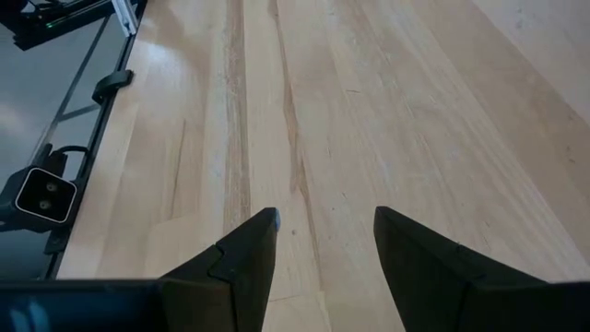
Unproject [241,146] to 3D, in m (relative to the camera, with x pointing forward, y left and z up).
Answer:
(0.276, 0.051, 0.021)

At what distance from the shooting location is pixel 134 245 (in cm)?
25.2

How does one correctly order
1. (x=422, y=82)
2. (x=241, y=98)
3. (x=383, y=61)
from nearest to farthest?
(x=422, y=82) < (x=383, y=61) < (x=241, y=98)

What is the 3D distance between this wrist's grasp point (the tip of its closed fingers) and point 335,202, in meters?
0.109

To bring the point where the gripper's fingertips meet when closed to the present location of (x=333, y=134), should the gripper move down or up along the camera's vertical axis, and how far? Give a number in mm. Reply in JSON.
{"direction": "up", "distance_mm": 47}

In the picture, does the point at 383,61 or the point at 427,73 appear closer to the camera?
the point at 427,73

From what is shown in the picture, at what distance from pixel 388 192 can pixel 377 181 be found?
0.039 ft

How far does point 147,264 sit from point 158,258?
1.1cm

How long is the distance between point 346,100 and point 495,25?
146 millimetres

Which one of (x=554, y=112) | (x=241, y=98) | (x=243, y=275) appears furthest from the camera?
(x=241, y=98)

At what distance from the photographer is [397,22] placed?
11.81 inches

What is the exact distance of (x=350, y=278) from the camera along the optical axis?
0.186 m

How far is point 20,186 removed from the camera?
25.6 centimetres

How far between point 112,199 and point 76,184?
0.052 metres

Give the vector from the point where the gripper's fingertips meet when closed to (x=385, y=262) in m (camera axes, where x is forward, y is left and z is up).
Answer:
(-0.014, -0.018, -0.011)

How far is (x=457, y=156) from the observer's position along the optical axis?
20.7 cm

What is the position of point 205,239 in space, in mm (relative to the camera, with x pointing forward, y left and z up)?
(234, 72, -56)

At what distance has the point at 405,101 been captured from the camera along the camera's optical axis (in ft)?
0.805

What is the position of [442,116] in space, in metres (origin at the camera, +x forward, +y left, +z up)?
(0.227, -0.112, 0.040)

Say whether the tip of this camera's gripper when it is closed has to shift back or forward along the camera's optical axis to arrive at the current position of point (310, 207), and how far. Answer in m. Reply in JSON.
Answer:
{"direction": "forward", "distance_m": 0.112}

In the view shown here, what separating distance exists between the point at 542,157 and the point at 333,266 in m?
0.151

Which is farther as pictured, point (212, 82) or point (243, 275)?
point (212, 82)

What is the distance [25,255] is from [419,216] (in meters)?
0.359

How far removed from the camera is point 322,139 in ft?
0.823

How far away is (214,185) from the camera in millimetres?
260

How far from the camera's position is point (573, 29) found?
0.232 meters

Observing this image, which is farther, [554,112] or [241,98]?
[241,98]
